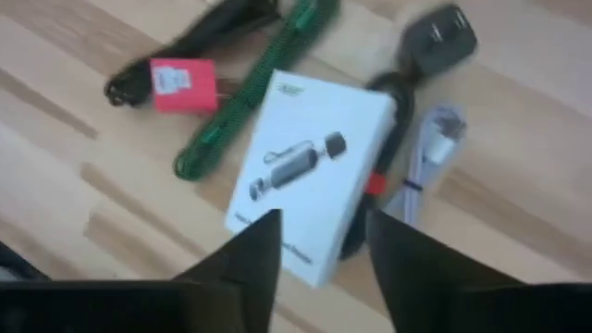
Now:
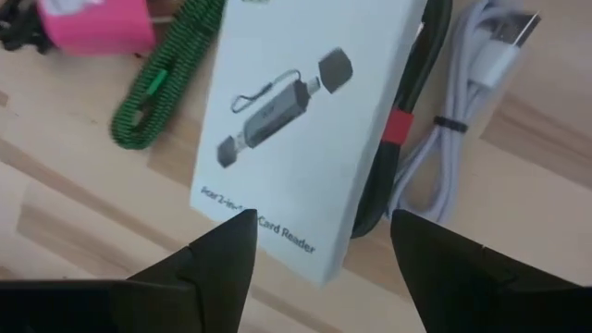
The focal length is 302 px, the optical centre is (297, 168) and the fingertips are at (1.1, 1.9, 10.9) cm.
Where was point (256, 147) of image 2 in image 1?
[279, 188]
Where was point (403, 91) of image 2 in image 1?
[378, 160]
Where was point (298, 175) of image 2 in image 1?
[305, 210]
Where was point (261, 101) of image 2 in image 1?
[284, 158]
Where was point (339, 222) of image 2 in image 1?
[329, 244]
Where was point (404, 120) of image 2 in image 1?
[379, 180]
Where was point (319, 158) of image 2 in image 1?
[320, 200]
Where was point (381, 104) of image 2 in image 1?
[361, 170]
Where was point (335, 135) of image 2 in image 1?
[331, 186]
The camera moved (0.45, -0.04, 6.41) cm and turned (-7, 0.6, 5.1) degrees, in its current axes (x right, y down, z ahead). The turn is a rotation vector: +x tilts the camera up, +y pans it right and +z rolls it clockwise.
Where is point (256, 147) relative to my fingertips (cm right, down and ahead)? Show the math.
Same point in image 1: (279, 188)
Lens distortion: small
Without the rotation = (279, 188) rotated by (7, -0.6, -5.1) degrees = (276, 153)
Shift in x = 276 - 256 = 20 px
Pixels from centre = 276 - 297 = -21 px
Depth = (focal length * move right - pixels from centre * move ahead) / shift = (302 * 0.45 - (-21) * 6.41) / 20 = (135.9 - (-134.61)) / 20 = 270.51 / 20 = 13.5 cm
Right of the camera = (x - centre x) * depth / focal length = (256 - 297) * 13.5 / 302 = -1.8 cm
Down from the camera = (y - centre y) * depth / focal length = (147 - 168) * 13.5 / 302 = -0.9 cm
Offset = (right, down, depth) - fingertips = (-1.8, -0.9, 13.5) - (1.1, 1.9, 10.9) = (-2.9, -2.8, 2.6) cm
Between the fingers? no
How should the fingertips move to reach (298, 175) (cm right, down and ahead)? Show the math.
Same point in image 1: (305, 210)
Lens distortion: small
Without the rotation = (305, 210) rotated by (7, -0.6, -5.1) degrees = (304, 172)
Shift in x = 304 - 298 = 6 px, too small to triangulate
Depth: about 12.2 cm
Right of the camera = (x - centre x) * depth / focal length = (298 - 297) * 12.2 / 302 = 0.0 cm
Down from the camera = (y - centre y) * depth / focal length = (175 - 168) * 12.2 / 302 = 0.3 cm
Offset = (right, down, depth) - fingertips = (0.0, 0.3, 12.2) - (1.1, 1.9, 10.9) = (-1.1, -1.6, 1.3) cm
Between the fingers? no
